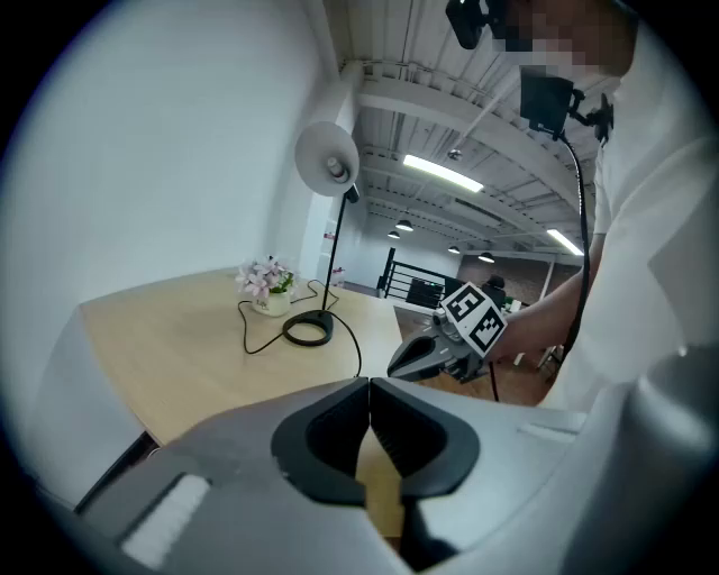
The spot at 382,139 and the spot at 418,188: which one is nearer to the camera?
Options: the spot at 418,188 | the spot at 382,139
the spot at 382,139

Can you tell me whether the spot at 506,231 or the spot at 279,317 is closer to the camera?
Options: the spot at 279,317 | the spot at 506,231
the spot at 279,317

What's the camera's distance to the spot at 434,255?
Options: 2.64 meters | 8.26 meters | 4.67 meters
4.67 meters

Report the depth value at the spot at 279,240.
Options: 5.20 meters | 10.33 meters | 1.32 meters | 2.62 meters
1.32 meters

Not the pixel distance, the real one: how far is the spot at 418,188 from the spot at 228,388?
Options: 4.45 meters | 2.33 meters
4.45 meters

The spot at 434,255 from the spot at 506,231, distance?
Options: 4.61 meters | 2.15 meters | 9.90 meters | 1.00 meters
2.15 meters

